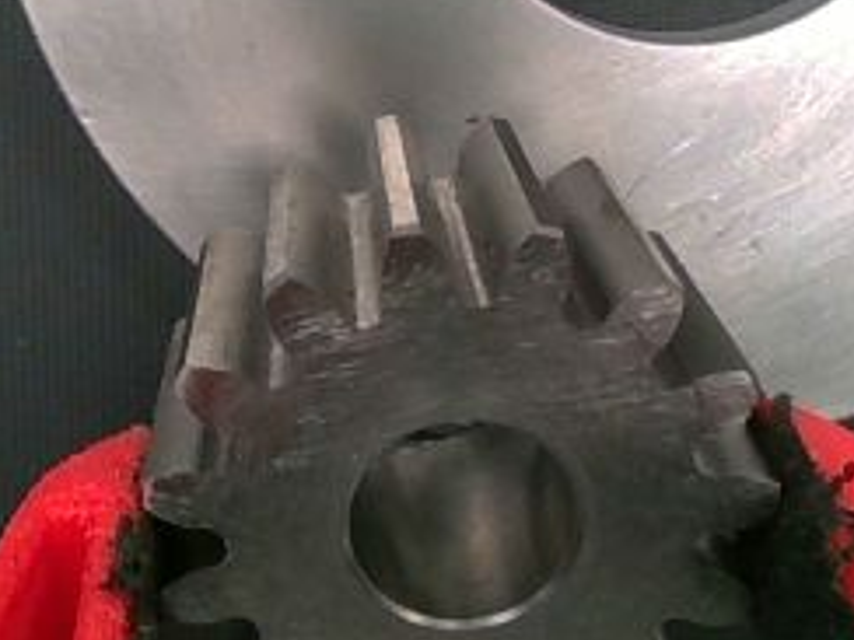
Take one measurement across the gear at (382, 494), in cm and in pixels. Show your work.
Actual size ~ 4.1 cm
Edges: (175, 613), (706, 310)
Size in the image = sqrt((706 - 175)**2 + (613 - 310)**2) = 611 px
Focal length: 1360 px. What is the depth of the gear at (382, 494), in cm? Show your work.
Depth = focal length * actual size / size in the image = 1360 * 4.1 / 611 = 9.1 cm
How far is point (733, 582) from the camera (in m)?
0.089
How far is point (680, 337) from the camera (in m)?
0.088
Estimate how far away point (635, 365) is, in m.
0.084
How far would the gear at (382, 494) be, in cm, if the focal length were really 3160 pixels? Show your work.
Depth = focal length * actual size / size in the image = 3160 * 4.1 / 611 = 21.2 cm
